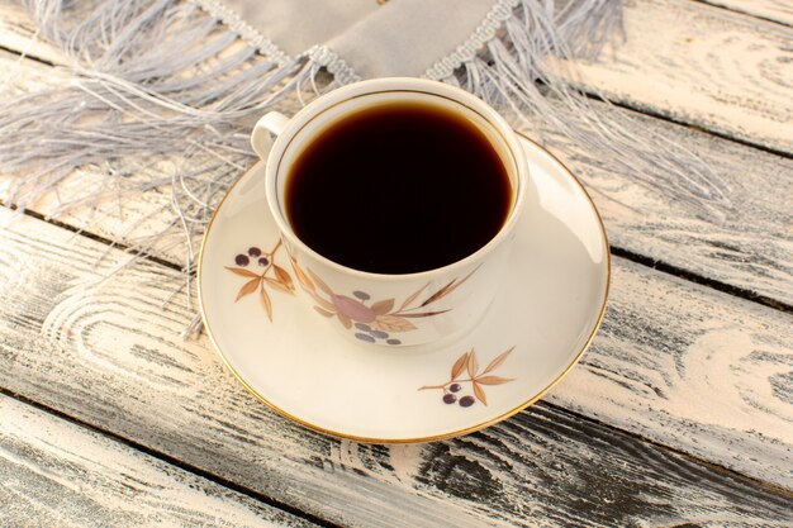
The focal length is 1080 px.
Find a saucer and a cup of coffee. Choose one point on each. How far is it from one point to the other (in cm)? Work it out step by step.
Saucer: pixel (418, 374), depth ≈ 38.4 cm
Cup of coffee: pixel (395, 207), depth ≈ 38.8 cm
Difference in the image plane ≈ 6.0 cm
Depth difference = 38.8 - 38.4 = 0.4 cm
Straight-line distance = √(difference in the image plane² + depth difference²) = √(6.0² + 0.4²) = 6.0 cm
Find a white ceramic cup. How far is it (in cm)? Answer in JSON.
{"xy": [393, 293], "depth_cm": 35.3}
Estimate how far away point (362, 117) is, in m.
0.392
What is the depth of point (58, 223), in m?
0.449
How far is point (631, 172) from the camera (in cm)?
44.8
